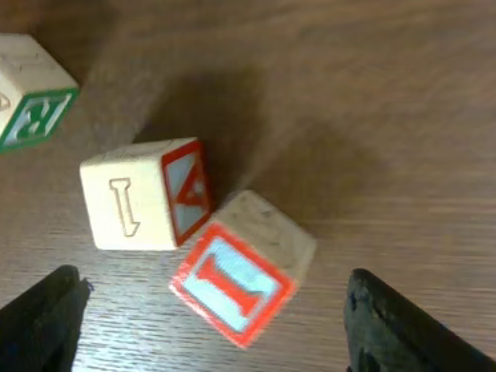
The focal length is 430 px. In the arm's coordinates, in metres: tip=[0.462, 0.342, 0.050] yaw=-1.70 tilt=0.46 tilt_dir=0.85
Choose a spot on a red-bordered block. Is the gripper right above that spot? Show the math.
Red-bordered block: at (232, 286)
Spot straight below the gripper: (256, 231)
Offset right in the image ~ -0.005 m
Offset up in the image ~ -0.016 m
Image right, in the arm's axes = (cos(yaw), sin(yaw)) = (cos(-1.70), sin(-1.70)) = (-0.129, -0.992)
Image up, in the arm's axes = (-sin(yaw), cos(yaw)) = (0.992, -0.129)
Move = offset right * image right + offset up * image up = -0.005 * (-0.129, -0.992) + (-0.016) * (0.992, -0.129) = (-0.015, 0.007) m
New position = tip + move = (0.462, 0.342) + (-0.015, 0.007) = (0.447, 0.349) m
Length of the move = sqrt((-0.015)**2 + 0.007**2) = 0.017 m
Lined up (within 0.02 m)? 0.017 < 0.02, so yes
